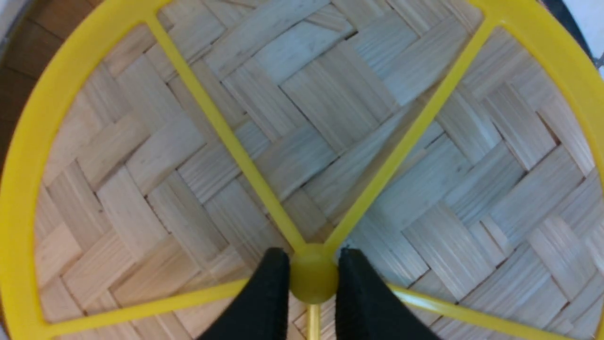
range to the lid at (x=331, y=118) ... 12 centimeters
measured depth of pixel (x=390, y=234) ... 12 centimeters
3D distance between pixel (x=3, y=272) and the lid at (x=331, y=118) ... 11 centimeters
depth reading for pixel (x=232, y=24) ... 13 centimeters
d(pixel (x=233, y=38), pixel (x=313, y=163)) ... 4 centimeters
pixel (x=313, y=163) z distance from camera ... 12 centimeters
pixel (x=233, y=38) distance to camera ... 13 centimeters
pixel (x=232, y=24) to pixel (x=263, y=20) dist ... 1 centimeter
